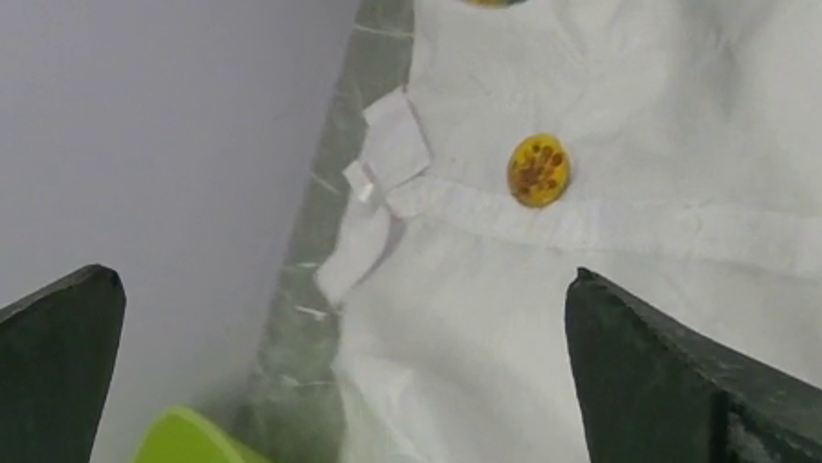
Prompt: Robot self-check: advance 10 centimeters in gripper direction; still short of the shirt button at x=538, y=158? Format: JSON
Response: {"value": true}

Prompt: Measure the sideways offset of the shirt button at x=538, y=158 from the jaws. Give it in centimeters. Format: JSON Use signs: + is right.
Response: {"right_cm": 10.4}

